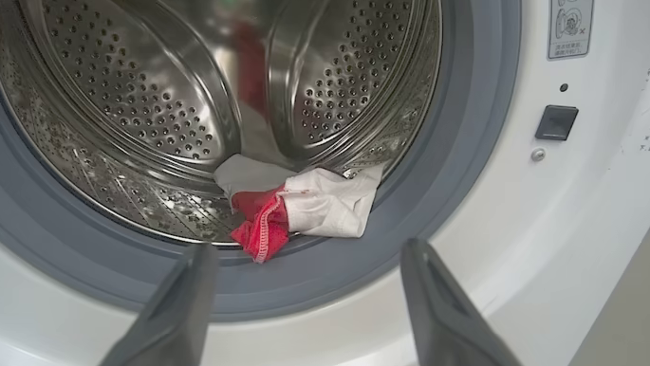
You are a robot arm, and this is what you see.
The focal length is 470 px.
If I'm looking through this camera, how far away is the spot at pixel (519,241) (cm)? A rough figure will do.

33 cm.

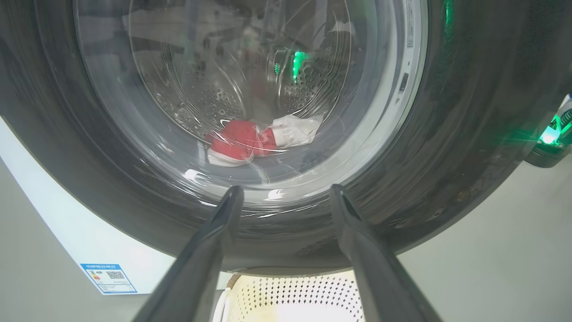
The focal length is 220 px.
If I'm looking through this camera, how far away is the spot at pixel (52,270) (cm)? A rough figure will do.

46 cm.

